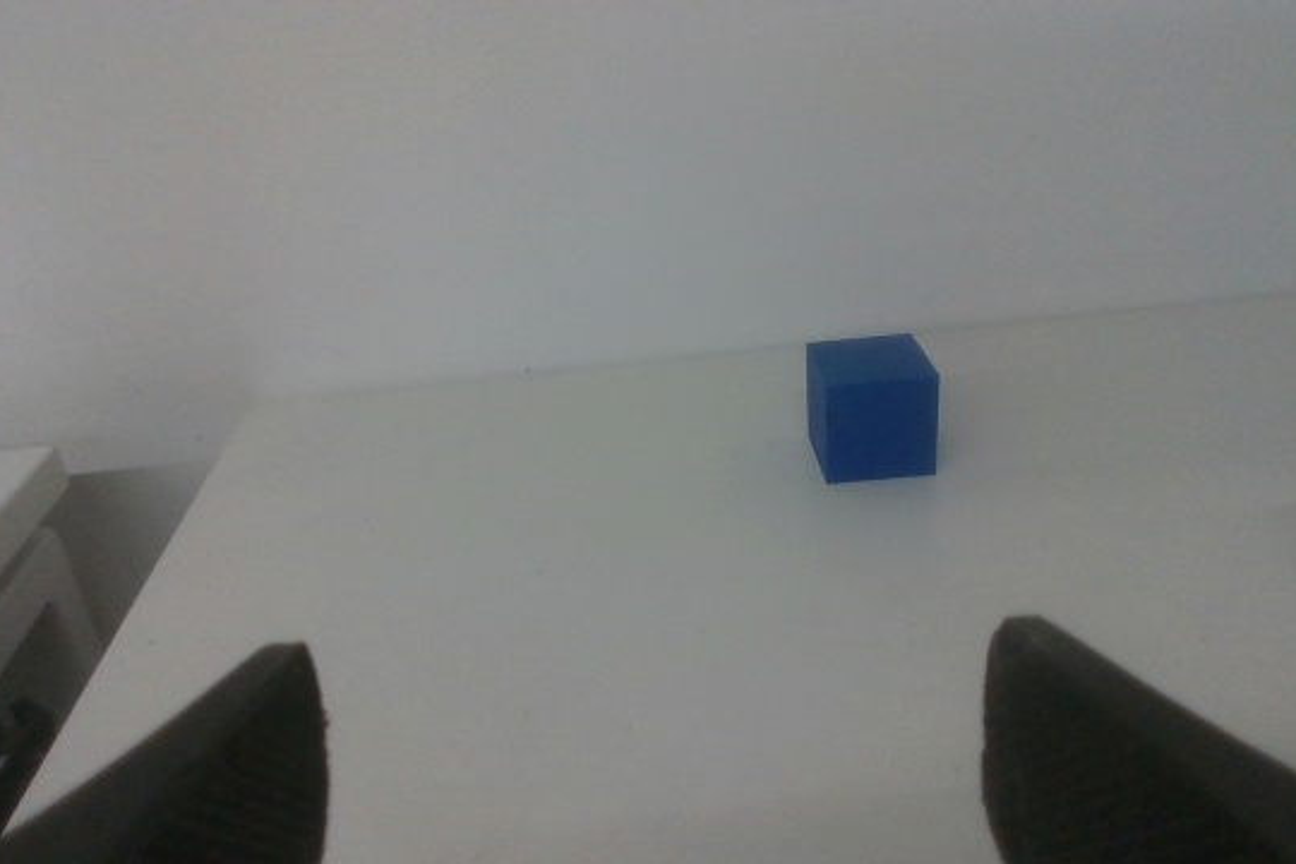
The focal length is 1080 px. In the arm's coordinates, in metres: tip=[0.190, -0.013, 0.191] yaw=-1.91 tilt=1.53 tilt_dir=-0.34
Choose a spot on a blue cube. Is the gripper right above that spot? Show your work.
Blue cube: at (872, 375)
Going straight down, the gripper lands: below the picture
Gap right in the picture ≈ 0.096 m
Gap up in the picture ≈ 0.349 m
Picture right, in the arm's axes = (cos(yaw), sin(yaw)) = (cos(-1.91), sin(-1.91)) = (-0.333, -0.943)
Picture up, in the arm's axes = (-sin(yaw), cos(yaw)) = (0.943, -0.333)
Move = gap right * picture right + gap up * picture up = 0.096 * (-0.333, -0.943) + 0.349 * (0.943, -0.333) = (0.297, -0.207) m
Goal = tip + move = (0.190, -0.013) + (0.297, -0.207) = (0.487, -0.220) m
Distance to move = sqrt(0.297^2 + (-0.207)^2) = 0.362 m
Lined up (within 0.02 m)? 0.362 >= 0.02, so no
